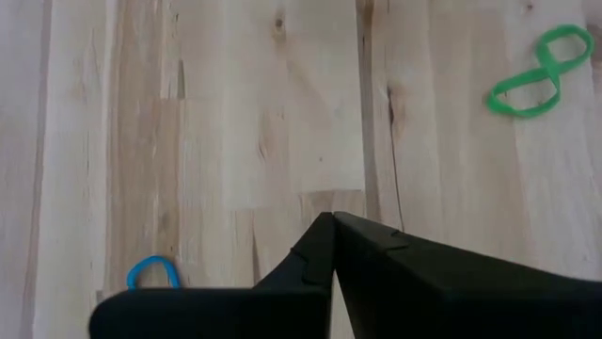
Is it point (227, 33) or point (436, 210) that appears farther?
point (227, 33)

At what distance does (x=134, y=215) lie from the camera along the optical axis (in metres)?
0.200

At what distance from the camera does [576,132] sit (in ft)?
0.563

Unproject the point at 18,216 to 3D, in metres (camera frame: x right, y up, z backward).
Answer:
(-0.198, -0.031, -0.210)

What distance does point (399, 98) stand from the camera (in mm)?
186

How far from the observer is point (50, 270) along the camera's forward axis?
20.3 centimetres

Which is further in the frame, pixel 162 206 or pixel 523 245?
pixel 162 206

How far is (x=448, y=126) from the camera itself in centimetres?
18.1

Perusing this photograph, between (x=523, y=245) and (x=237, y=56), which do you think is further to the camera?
(x=237, y=56)

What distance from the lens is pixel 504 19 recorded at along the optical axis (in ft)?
0.599

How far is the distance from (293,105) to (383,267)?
0.146 m

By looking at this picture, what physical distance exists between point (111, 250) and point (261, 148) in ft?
0.393

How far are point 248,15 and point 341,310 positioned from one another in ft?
0.646

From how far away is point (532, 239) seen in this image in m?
0.169

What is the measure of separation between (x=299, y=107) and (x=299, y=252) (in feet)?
0.444

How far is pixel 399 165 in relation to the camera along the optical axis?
0.182m

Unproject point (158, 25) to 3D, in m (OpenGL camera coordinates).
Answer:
(-0.101, 0.102, -0.212)

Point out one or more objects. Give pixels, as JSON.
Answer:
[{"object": "green band", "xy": [538, 85]}, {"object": "blue band", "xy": [153, 273]}]
